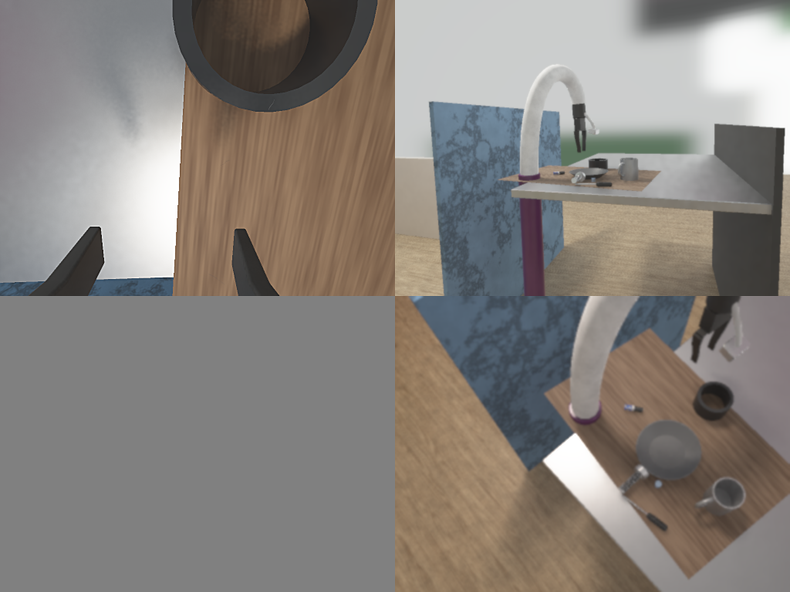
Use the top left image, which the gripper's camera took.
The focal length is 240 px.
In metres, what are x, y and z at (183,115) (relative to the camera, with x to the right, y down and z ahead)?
(-0.010, -0.023, 0.169)

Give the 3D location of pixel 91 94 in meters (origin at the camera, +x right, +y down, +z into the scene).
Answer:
(-0.074, -0.037, 0.166)

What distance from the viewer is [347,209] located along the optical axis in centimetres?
18.7

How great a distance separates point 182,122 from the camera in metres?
0.170

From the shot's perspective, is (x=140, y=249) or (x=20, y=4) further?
(x=140, y=249)

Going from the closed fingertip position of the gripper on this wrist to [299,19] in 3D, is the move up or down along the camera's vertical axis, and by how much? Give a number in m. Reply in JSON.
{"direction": "up", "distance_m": 0.127}

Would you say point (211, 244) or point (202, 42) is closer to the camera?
point (202, 42)

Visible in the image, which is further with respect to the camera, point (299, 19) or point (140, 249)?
point (140, 249)

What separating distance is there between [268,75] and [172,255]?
0.160 metres

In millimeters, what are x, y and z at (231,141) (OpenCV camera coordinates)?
(25, -5, 174)

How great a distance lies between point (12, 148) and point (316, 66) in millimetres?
212

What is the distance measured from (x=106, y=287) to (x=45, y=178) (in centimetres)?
52.3

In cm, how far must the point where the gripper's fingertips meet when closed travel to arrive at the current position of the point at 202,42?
12.6

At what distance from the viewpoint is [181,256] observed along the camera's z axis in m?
0.198

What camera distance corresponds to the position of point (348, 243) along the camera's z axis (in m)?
0.195

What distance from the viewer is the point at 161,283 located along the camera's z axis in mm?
587

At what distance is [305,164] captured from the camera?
178 millimetres

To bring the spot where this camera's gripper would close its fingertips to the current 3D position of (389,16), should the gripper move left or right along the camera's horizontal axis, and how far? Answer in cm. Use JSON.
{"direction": "right", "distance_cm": 13.7}

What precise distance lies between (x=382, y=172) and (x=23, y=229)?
0.286m

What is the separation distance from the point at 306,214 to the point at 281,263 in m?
0.050

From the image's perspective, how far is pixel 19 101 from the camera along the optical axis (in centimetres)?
16.7

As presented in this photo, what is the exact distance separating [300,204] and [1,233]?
242mm

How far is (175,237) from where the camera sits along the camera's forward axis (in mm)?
194

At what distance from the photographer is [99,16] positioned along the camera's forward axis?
0.154 meters

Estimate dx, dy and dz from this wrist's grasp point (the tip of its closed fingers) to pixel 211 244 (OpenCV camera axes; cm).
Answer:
(2.4, 3.6, 9.0)
